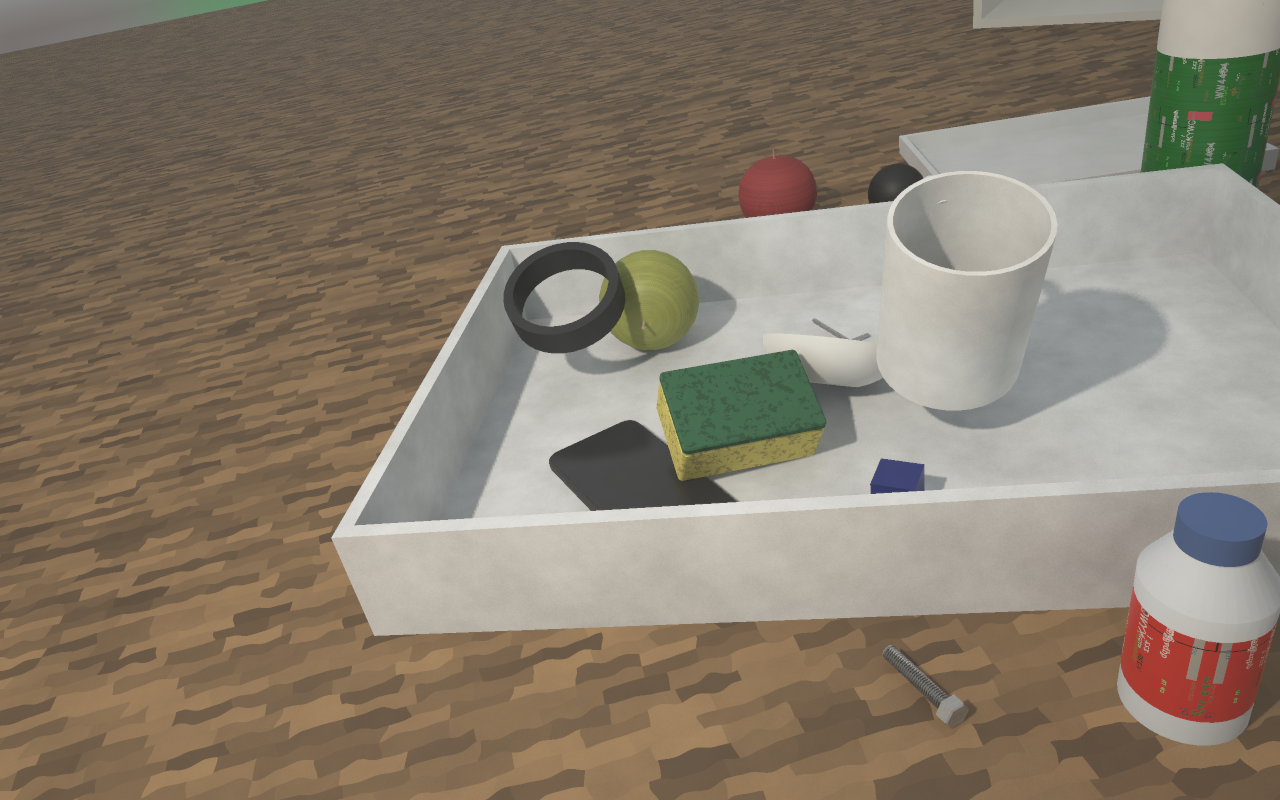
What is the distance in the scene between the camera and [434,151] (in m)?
1.448

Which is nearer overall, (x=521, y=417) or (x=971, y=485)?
(x=971, y=485)

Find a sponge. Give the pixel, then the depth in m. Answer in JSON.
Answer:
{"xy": [739, 414], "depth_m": 0.573}

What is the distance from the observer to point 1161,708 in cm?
39.0

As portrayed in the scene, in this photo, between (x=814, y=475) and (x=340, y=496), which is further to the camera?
(x=340, y=496)

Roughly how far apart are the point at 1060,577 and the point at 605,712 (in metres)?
0.237

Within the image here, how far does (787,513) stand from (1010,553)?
0.112 metres

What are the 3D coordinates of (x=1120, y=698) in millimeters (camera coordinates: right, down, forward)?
(220, 137, 416)

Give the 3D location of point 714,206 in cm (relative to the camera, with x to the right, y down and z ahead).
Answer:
(8.5, -22.1, 103.7)

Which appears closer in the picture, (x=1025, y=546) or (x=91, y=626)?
(x=1025, y=546)

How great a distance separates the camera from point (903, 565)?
0.460 metres

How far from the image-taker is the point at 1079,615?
0.460 metres

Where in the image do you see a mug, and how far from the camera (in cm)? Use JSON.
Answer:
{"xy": [957, 313], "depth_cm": 50.0}

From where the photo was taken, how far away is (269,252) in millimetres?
1154

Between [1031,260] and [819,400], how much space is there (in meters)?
0.209

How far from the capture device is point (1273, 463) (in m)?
0.527

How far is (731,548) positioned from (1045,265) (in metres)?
0.230

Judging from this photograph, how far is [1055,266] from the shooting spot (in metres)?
0.773

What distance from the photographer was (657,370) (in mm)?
734
